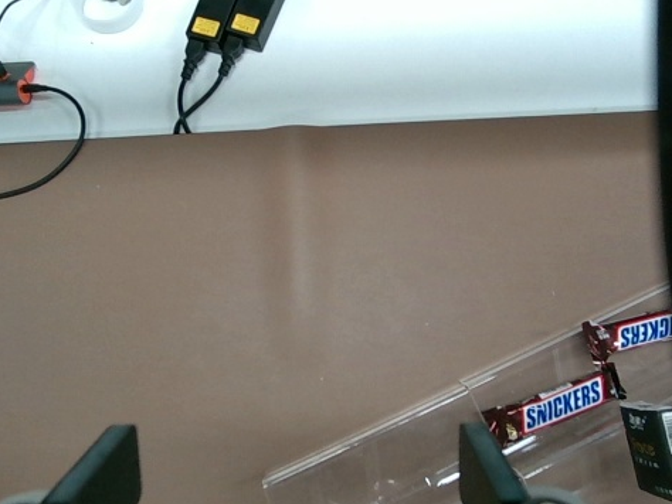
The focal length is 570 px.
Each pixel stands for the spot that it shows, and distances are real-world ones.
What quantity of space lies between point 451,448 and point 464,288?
0.16 m

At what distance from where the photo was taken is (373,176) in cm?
63.6

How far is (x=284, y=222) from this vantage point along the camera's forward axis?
2.024 ft

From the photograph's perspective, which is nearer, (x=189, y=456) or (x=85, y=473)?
(x=85, y=473)

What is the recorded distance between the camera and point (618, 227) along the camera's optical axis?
0.61 metres

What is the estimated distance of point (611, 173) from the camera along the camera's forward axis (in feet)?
2.06

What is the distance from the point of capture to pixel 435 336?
1.914 ft

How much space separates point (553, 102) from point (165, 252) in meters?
0.47

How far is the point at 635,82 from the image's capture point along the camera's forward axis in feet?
2.10

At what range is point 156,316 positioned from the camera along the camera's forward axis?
59.1 cm

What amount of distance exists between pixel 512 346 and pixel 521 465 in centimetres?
11.3

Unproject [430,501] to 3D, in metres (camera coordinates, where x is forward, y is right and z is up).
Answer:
(0.540, 0.089, -0.237)

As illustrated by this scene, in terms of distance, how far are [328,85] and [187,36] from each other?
0.540ft

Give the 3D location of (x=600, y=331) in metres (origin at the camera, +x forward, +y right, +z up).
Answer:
(0.548, 0.256, -0.078)

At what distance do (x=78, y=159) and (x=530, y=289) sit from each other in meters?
0.52

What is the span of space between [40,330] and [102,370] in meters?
0.08

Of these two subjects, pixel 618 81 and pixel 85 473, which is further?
pixel 618 81

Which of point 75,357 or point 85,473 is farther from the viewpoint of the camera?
point 75,357

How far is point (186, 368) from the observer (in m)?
0.58

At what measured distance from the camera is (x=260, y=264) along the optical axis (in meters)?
0.60

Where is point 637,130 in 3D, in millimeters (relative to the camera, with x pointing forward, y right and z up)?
(644, 346, 140)
